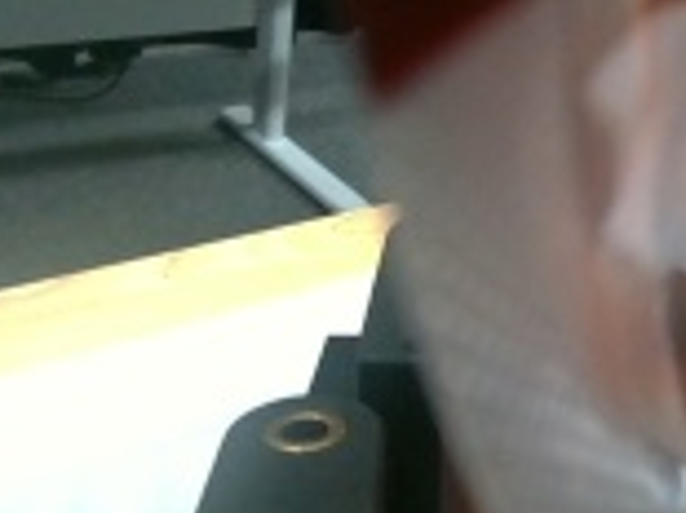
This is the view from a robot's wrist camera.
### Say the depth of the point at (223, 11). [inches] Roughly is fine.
around 76 inches

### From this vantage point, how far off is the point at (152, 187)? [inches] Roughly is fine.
around 74 inches

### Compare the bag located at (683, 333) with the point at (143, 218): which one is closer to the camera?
the bag located at (683, 333)

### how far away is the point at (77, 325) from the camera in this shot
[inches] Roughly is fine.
around 15 inches

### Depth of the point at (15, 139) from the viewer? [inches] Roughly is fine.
around 78 inches

